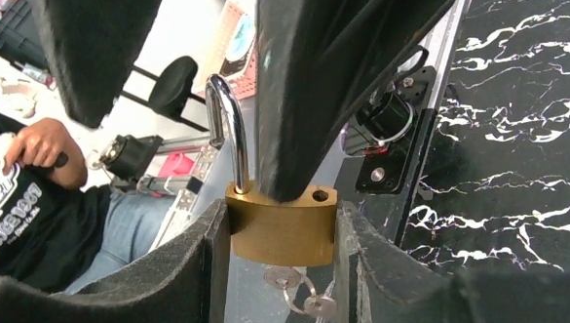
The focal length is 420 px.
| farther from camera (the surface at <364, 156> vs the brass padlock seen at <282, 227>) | The surface at <364, 156>. |
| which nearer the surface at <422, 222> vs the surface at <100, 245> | The surface at <422, 222>. |
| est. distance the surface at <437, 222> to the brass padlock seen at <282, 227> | 354 millimeters. |
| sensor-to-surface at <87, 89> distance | 153 millimeters. |
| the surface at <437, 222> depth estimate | 450 millimeters. |
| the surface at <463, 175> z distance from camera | 459 millimeters. |
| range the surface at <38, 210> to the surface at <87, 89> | 1028 millimeters. |
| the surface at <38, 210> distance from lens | 1032 millimeters. |
